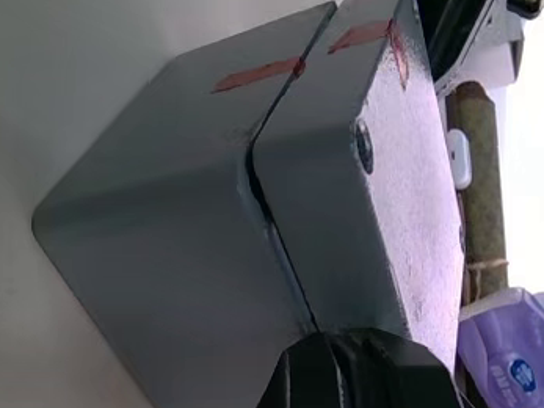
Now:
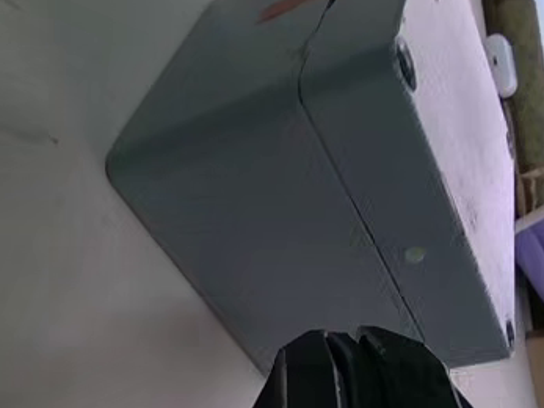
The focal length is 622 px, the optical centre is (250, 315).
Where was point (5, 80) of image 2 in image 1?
out of view
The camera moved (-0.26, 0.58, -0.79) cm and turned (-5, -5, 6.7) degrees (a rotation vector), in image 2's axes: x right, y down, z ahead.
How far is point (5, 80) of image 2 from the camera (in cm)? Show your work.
Same point in image 1: out of view, so can't triangulate
Depth ~ 8.8 cm
